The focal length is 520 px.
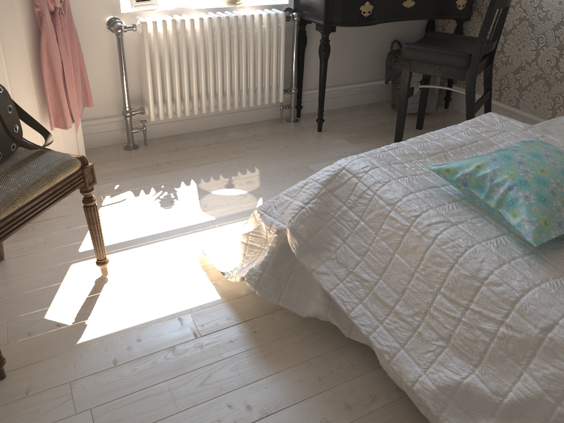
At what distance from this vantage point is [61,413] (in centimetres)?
139

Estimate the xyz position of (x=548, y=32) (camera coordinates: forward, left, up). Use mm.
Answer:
(2721, -1451, 967)

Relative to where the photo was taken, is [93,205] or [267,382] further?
[93,205]

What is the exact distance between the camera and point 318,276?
1.46 m

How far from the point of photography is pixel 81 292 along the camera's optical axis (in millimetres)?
1780

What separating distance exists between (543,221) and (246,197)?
1.42 metres

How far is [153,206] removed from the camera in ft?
7.46

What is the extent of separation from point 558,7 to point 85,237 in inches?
102

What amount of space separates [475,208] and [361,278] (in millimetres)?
343

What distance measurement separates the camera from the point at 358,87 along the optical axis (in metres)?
3.40

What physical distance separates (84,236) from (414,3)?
214 cm

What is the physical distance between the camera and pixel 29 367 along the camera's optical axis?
151 cm

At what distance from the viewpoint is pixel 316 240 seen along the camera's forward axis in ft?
4.91

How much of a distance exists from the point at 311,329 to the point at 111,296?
671 millimetres

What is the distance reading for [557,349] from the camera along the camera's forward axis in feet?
3.23

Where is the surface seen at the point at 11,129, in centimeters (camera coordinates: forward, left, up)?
(152, 79, 24)

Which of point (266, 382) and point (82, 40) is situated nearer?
point (266, 382)

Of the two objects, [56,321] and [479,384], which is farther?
[56,321]

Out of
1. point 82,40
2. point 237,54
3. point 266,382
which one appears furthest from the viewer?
point 237,54

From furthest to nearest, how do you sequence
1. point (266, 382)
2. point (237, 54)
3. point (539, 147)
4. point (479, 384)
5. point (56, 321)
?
point (237, 54), point (56, 321), point (266, 382), point (539, 147), point (479, 384)

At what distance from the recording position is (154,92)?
2.71 metres

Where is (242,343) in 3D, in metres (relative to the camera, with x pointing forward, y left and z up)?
(1.60, 0.12, -0.39)

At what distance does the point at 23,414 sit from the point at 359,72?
8.89 feet
